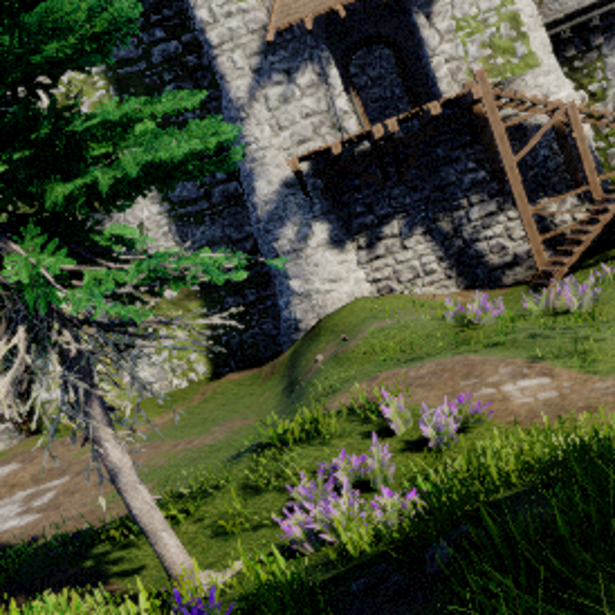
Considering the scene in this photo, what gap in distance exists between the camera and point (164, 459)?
1945cm

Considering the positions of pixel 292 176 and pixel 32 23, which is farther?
pixel 292 176

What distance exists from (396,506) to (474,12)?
67.1ft

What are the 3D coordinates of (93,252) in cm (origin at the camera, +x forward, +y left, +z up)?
(812, 222, 53)

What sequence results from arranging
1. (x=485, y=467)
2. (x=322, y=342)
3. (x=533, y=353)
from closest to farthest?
(x=485, y=467)
(x=533, y=353)
(x=322, y=342)

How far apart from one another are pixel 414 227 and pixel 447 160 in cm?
243

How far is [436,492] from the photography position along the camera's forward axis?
5402mm

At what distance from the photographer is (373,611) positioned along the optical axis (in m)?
4.63

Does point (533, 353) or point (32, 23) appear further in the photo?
point (533, 353)

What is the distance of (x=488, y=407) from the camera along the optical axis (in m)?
10.9

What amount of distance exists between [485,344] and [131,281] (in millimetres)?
9273

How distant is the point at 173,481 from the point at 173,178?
1020 cm

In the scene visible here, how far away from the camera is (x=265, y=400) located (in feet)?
70.6

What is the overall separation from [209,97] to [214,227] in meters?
4.46

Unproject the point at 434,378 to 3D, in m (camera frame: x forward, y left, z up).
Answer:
(12.73, -2.34, -1.32)

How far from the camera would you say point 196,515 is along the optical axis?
1077 centimetres

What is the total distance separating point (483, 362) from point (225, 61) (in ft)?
49.3

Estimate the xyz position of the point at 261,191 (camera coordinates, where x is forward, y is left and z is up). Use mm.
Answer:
(24031, 1310, 3556)

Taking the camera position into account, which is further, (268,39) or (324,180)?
(324,180)

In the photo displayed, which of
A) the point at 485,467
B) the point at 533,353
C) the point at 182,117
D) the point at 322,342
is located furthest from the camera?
the point at 182,117

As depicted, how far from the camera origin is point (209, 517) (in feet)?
34.8

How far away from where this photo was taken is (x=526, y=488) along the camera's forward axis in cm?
612

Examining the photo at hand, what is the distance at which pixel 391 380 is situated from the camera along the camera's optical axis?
44.8 ft
